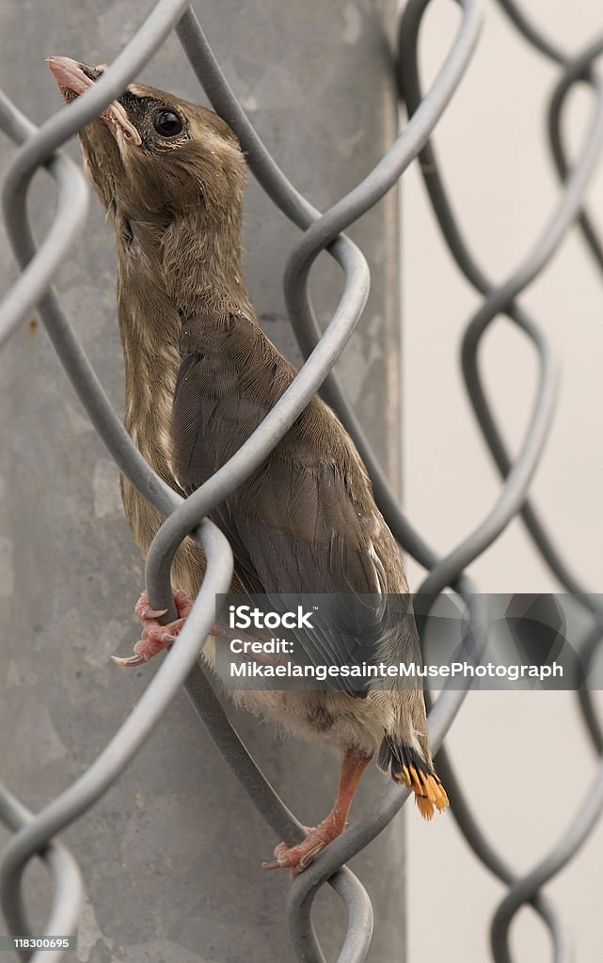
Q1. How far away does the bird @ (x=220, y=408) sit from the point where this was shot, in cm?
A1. 24.5 cm

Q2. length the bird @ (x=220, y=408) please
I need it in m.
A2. 0.104 m

